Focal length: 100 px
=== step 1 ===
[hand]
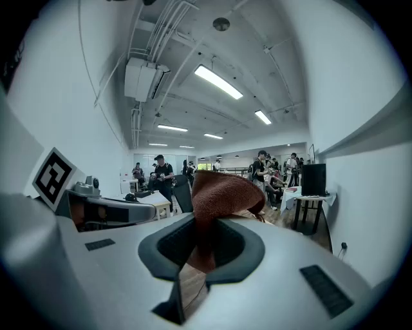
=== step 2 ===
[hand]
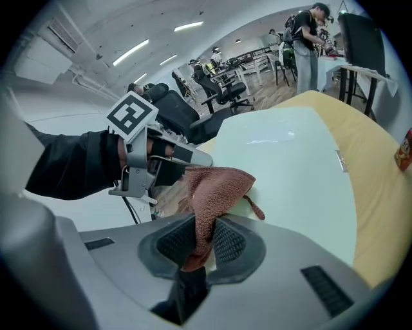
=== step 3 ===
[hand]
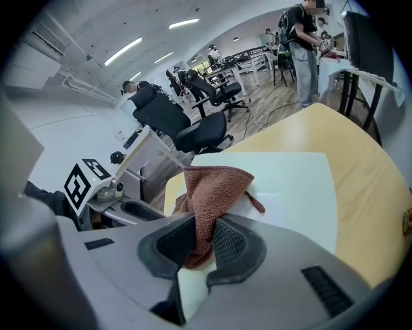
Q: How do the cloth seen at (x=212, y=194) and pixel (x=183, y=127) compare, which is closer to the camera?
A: the cloth seen at (x=212, y=194)
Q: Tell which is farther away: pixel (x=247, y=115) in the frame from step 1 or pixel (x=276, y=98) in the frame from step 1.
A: pixel (x=247, y=115) in the frame from step 1
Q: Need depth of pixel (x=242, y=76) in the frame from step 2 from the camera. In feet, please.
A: 5.6 feet
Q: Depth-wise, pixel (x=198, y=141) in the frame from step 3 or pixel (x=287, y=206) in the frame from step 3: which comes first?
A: pixel (x=287, y=206) in the frame from step 3
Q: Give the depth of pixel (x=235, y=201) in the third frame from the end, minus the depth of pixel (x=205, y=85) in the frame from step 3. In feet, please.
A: -4.5 feet
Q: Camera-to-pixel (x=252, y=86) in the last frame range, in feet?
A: 7.0 feet
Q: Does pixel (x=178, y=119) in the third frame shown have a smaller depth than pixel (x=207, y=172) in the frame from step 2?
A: no
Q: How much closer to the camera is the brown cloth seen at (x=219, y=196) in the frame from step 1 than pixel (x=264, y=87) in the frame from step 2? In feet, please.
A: 6.0 feet
